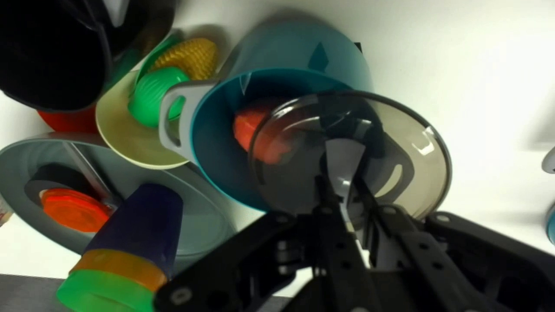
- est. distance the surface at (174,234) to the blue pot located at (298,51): 226mm
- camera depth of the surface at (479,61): 217mm
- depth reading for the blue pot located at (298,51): 170mm
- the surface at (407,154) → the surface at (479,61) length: 104mm
